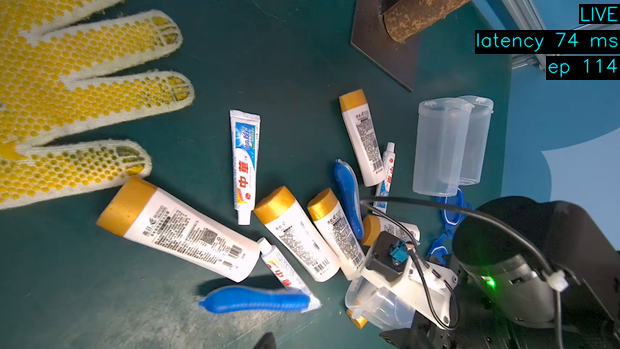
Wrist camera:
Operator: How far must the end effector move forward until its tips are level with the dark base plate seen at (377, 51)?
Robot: 342 millimeters.
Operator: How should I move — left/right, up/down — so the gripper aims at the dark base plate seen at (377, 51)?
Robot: Right 50 millimeters, then up 105 millimeters.
